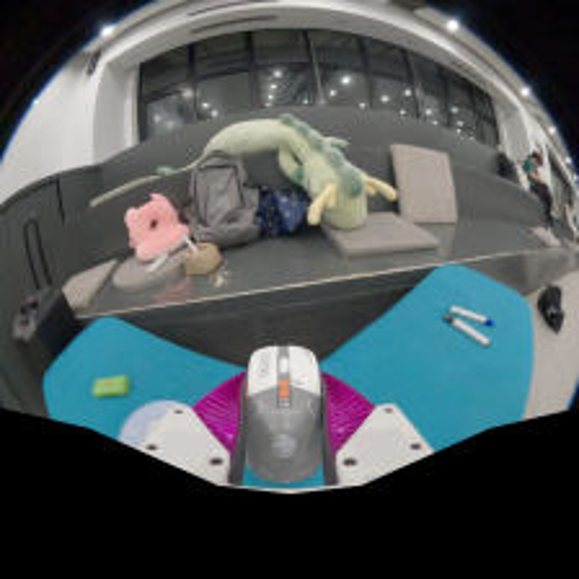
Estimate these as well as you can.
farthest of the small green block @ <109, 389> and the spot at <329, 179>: spot at <329, 179>
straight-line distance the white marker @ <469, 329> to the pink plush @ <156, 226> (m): 1.286
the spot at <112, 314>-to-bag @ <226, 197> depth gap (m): 0.282
